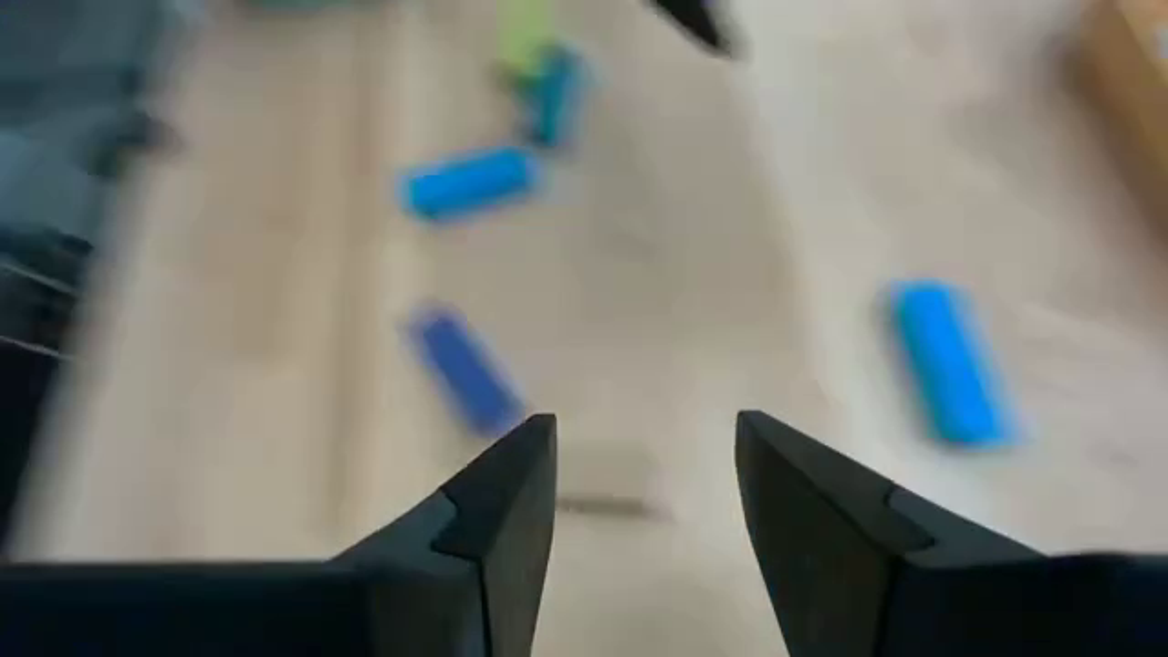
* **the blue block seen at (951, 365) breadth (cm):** 3.0
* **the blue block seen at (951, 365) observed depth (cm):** 25.9
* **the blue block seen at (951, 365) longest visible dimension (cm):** 7.7
